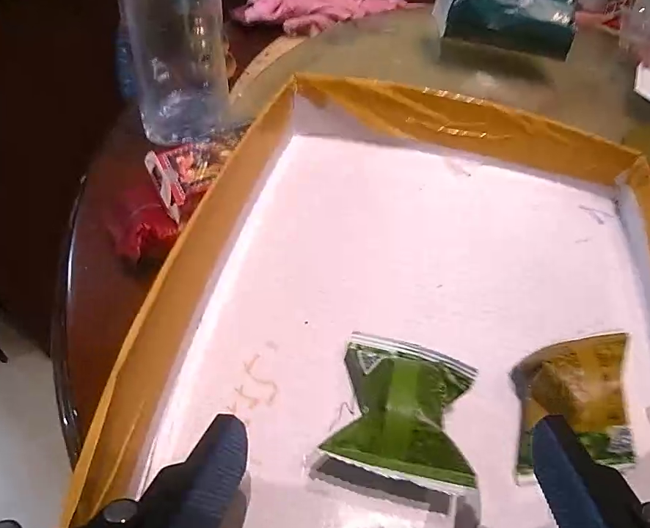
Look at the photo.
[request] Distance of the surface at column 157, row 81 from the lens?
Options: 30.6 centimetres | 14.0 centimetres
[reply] 30.6 centimetres
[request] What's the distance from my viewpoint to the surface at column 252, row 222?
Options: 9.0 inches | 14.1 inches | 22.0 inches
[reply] 9.0 inches
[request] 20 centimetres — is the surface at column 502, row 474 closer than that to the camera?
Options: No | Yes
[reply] Yes
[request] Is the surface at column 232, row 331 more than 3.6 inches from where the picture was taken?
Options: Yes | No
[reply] Yes
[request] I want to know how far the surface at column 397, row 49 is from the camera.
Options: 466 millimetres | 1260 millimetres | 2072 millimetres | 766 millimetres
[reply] 466 millimetres
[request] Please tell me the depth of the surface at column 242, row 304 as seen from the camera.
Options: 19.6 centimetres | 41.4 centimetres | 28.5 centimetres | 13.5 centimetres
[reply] 19.6 centimetres
